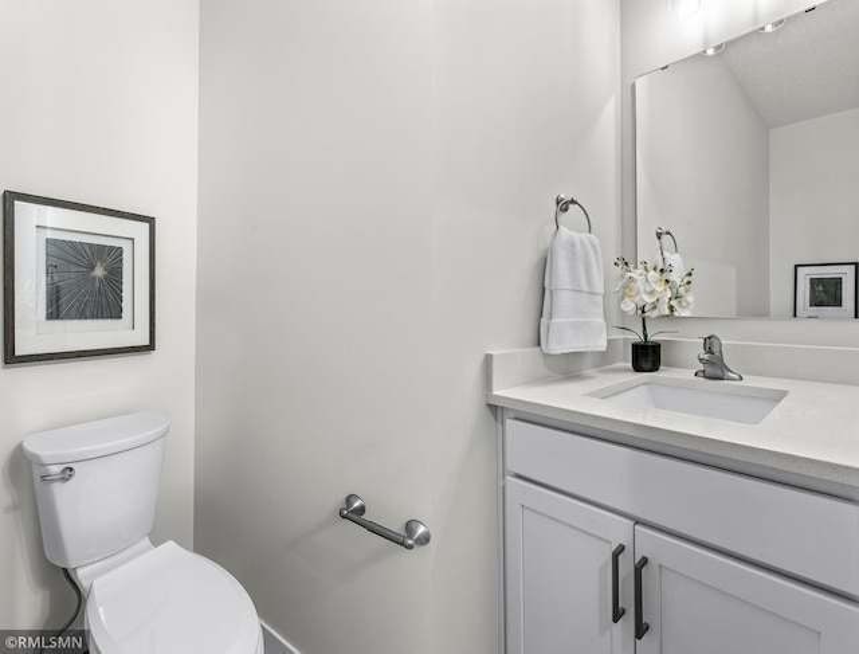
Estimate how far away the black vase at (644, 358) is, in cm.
140.8
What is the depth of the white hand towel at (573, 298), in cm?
121.0
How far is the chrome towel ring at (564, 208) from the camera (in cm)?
128.5
